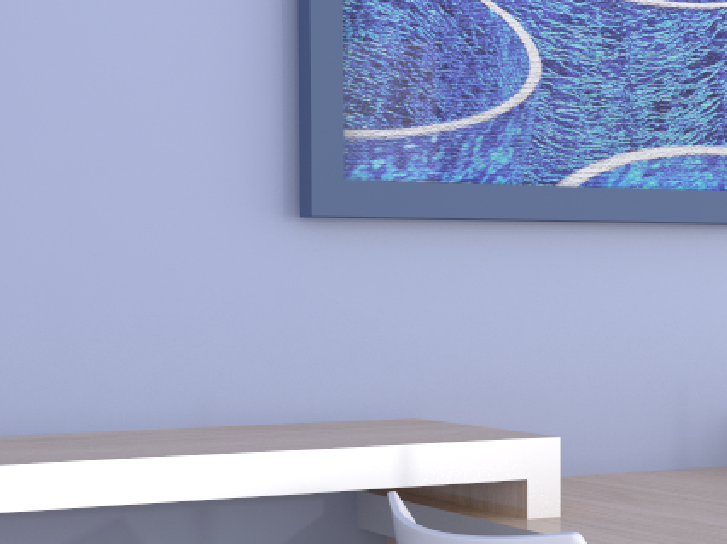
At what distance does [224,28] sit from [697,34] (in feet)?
3.04

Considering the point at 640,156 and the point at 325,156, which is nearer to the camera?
the point at 325,156

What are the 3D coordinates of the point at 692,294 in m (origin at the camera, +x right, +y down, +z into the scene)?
(0.64, 0.05, 2.98)

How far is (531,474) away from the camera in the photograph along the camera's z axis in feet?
7.44

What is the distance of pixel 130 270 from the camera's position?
247 cm

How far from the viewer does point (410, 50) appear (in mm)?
2640

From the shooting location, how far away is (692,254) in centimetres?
298

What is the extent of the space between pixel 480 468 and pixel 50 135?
865mm

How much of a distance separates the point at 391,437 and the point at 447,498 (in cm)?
24

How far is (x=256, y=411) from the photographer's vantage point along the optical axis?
257 centimetres

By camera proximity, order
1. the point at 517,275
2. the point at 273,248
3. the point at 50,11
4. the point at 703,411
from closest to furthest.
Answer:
the point at 50,11
the point at 273,248
the point at 517,275
the point at 703,411

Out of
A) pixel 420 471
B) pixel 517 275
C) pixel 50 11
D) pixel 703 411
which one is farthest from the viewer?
pixel 703 411

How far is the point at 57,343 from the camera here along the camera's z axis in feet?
7.93

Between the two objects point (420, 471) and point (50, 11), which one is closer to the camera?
point (420, 471)

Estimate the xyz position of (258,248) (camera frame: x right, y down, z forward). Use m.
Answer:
(-0.18, -0.04, 2.58)

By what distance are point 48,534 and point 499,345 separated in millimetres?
896

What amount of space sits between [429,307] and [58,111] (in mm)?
745

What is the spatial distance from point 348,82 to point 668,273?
79 cm

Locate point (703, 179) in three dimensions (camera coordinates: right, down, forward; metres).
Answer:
(0.64, -0.17, 2.91)

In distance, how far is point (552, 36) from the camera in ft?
9.08

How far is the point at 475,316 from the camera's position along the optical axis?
276 centimetres

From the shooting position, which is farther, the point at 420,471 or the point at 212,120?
the point at 212,120

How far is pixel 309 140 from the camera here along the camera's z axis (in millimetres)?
2553
